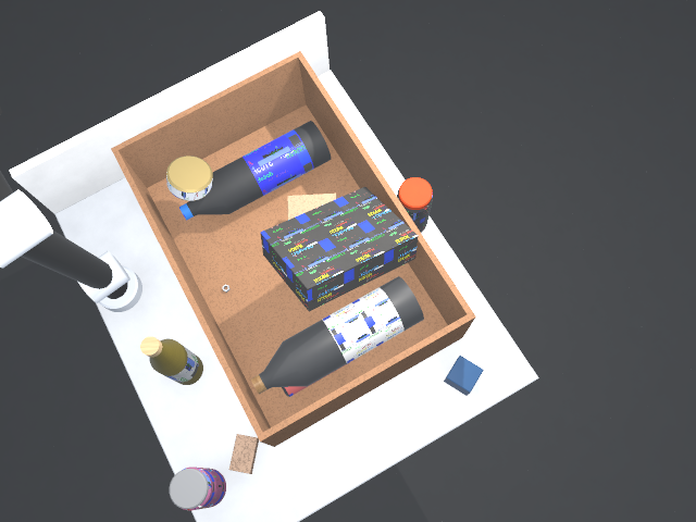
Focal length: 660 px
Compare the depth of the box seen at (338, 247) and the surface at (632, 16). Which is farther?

the surface at (632, 16)

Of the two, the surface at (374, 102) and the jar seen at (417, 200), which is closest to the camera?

the jar seen at (417, 200)

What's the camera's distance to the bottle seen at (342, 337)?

1.11 metres

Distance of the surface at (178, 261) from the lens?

1.20 metres

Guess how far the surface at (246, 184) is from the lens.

1.27 metres

